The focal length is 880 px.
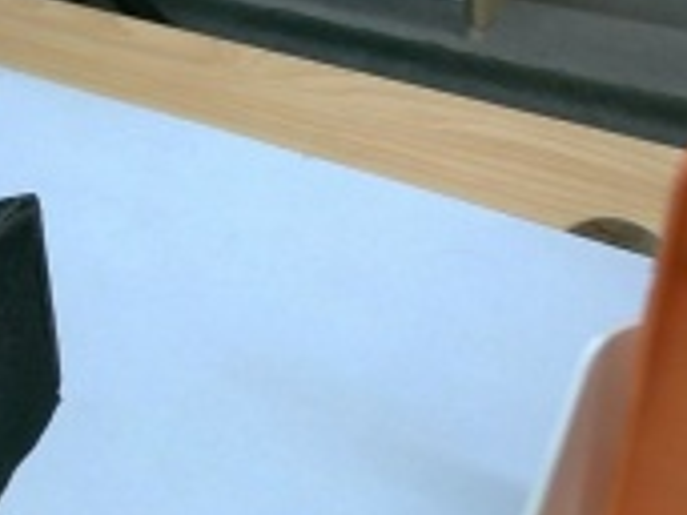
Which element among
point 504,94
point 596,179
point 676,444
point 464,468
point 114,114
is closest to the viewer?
point 676,444

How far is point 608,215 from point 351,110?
15.4 cm

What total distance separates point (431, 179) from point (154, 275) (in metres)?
0.141

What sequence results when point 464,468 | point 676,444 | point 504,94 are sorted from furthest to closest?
1. point 504,94
2. point 464,468
3. point 676,444

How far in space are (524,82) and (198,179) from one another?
1.138 meters

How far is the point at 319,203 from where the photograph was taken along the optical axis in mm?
399

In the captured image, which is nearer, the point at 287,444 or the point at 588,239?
the point at 287,444

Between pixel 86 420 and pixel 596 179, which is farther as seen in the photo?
pixel 596 179

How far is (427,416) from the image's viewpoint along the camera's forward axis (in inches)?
12.39

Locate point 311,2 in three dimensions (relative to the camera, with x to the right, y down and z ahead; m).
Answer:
(-0.063, -0.508, 1.704)

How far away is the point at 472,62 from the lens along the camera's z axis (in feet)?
4.992

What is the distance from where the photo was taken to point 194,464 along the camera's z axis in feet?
1.028

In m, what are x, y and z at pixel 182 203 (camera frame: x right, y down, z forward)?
(-0.074, -0.026, 0.409)

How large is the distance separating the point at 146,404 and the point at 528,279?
0.508ft

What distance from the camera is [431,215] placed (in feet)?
1.264

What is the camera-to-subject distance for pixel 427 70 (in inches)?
59.78

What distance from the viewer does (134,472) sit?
315 mm

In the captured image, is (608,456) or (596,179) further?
(596,179)

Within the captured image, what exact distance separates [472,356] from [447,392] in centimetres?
1.8

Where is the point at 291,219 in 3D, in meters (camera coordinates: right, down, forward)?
(-0.023, -0.018, 0.394)

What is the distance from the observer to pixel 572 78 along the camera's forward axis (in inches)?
57.34

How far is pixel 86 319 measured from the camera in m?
0.367

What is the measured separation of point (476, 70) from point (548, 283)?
120.9cm
